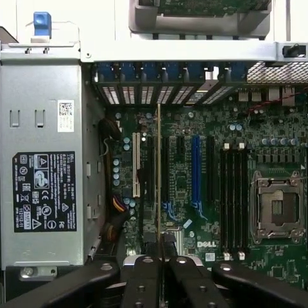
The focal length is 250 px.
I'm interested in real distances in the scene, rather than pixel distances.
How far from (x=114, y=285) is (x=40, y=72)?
0.173 metres

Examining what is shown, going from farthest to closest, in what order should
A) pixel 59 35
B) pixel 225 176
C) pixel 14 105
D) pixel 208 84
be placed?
pixel 225 176 → pixel 208 84 → pixel 59 35 → pixel 14 105

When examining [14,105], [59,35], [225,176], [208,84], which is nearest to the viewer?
[14,105]

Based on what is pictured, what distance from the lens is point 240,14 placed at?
1.191 ft

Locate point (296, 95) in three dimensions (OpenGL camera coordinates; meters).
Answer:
(0.199, 0.082, -0.360)

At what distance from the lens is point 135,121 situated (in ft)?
1.143

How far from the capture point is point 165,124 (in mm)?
351

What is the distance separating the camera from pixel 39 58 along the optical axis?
0.194 metres

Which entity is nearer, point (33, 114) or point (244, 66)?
point (33, 114)

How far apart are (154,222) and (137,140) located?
116 mm

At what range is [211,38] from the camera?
0.377 m

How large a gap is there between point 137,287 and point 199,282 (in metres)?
0.021

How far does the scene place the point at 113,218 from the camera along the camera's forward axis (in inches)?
11.04

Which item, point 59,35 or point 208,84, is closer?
point 59,35

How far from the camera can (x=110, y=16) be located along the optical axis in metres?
0.366

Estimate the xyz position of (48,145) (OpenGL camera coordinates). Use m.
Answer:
(-0.084, 0.007, -0.198)

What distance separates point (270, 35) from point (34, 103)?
13.90 inches

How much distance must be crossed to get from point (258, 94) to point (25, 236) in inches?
12.54

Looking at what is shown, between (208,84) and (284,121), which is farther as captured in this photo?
(284,121)

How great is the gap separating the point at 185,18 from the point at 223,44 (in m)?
0.194

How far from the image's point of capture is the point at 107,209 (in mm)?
335

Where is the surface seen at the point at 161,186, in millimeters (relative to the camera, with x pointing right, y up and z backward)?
(11, -44, -345)

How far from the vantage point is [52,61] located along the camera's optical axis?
197 millimetres
